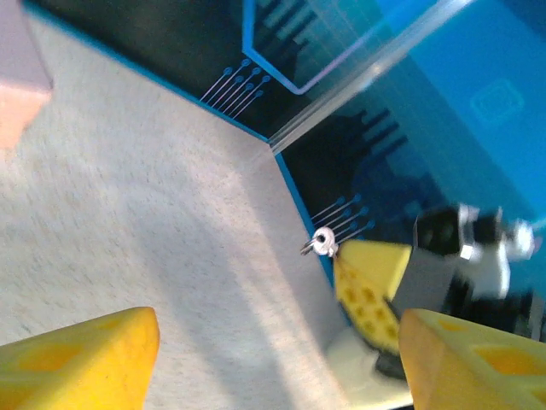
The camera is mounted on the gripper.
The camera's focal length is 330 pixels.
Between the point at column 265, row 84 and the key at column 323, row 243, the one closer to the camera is the key at column 323, row 243.
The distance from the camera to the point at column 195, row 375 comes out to 36.5 centimeters.
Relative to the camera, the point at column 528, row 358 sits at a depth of 6.6 centimeters.
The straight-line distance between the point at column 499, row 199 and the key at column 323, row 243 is 60.7 centimeters.
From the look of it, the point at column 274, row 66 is 76.2 centimeters from the camera.
